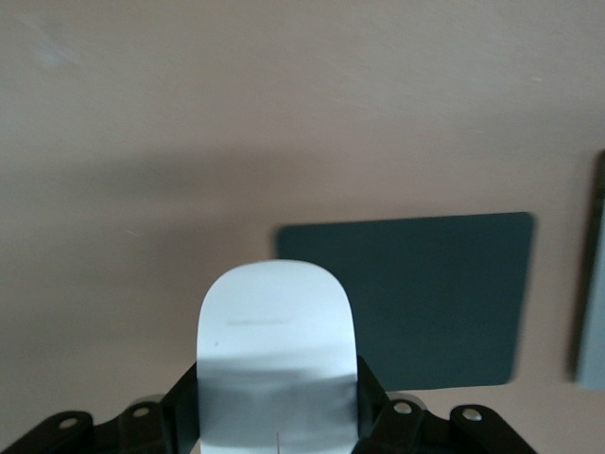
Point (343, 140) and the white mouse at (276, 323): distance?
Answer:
About 162 mm
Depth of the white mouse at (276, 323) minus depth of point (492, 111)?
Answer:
About -117 mm
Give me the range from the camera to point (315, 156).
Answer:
About 264 mm
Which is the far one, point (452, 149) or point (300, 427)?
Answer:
Point (452, 149)
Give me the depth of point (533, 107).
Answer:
About 254 mm
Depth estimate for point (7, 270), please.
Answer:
About 289 mm
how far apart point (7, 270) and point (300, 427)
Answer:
About 284 mm
